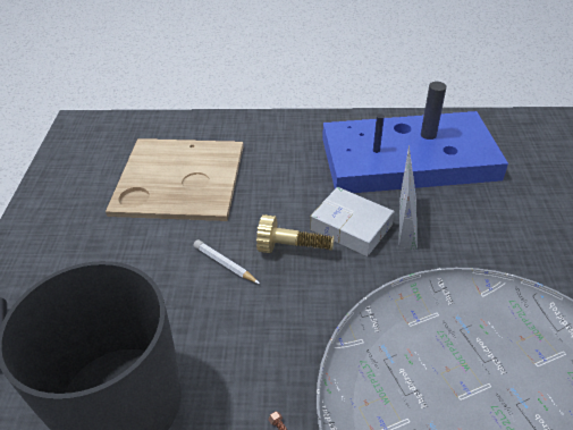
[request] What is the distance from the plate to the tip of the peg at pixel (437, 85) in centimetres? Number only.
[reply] 7
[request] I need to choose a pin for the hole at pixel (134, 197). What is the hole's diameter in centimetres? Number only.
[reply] 3
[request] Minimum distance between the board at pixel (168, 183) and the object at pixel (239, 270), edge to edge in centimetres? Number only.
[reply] 4
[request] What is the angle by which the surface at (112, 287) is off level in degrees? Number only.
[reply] 88
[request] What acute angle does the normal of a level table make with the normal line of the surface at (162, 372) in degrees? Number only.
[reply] 88
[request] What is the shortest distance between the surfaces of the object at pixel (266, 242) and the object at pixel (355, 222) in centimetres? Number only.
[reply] 1
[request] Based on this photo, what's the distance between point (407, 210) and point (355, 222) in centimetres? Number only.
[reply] 6
